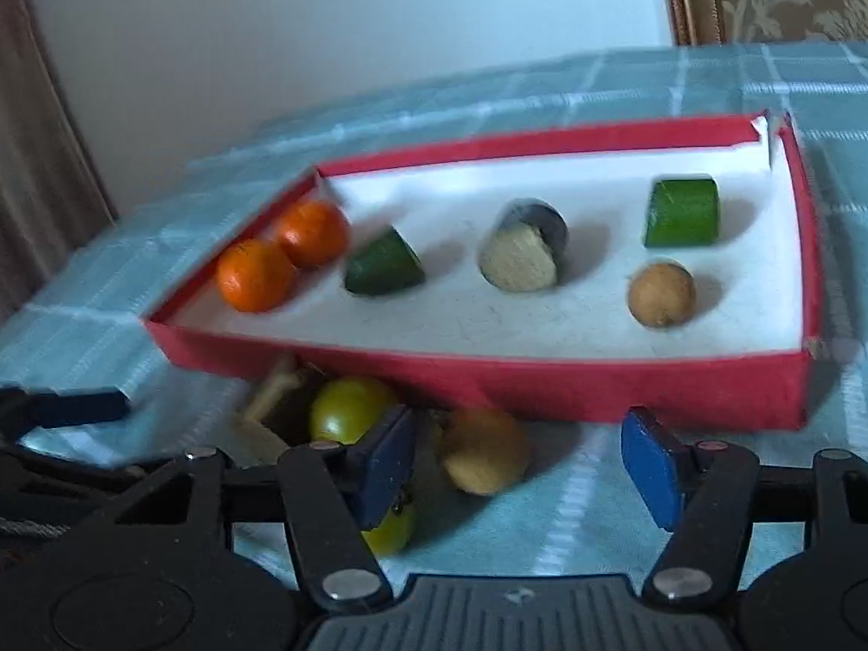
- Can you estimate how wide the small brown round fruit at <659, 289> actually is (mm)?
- Close to 25 mm.
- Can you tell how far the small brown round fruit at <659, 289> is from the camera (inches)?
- Its depth is about 8.0 in.
